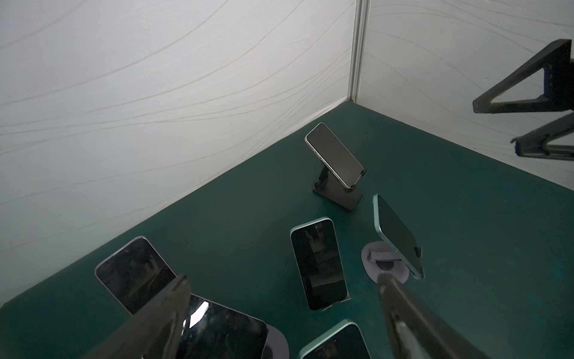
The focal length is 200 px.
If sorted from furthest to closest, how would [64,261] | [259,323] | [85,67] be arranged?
[64,261]
[85,67]
[259,323]

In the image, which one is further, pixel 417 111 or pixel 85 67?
pixel 417 111

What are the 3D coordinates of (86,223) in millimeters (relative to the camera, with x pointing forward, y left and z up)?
(483, 472, -118)

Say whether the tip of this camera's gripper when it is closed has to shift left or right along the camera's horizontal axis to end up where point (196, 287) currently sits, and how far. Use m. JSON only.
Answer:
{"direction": "left", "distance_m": 0.179}

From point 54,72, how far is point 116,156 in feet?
0.558

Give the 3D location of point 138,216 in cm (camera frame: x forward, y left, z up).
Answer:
(55.4, 39.7, -11.4)

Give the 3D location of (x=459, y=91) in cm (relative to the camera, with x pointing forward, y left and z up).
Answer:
(57.1, -50.4, 21.2)

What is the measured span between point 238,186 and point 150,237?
252 mm

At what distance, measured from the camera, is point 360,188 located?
531 millimetres

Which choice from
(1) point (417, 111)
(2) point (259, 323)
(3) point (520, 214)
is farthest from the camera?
(1) point (417, 111)

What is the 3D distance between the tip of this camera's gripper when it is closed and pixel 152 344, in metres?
0.052

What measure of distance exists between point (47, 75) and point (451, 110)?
0.945 metres

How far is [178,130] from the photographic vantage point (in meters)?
0.505

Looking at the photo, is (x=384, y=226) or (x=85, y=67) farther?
(x=85, y=67)

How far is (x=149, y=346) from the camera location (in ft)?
0.231

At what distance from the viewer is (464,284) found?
1.177 ft

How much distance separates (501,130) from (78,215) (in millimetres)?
1079

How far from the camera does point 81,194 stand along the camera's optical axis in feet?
1.467

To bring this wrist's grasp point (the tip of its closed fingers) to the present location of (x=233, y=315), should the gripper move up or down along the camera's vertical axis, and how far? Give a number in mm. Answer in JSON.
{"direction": "down", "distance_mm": 137}

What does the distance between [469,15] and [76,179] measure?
0.971 meters

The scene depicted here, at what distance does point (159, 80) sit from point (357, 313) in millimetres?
577

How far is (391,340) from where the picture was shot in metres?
0.086

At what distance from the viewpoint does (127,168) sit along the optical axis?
18.74 inches

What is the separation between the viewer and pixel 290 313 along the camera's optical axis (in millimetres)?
367

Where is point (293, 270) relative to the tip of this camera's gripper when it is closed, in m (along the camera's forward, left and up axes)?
(0.322, -0.022, -0.139)

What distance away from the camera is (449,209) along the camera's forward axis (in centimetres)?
45.5

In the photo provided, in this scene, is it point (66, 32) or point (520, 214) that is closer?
point (66, 32)
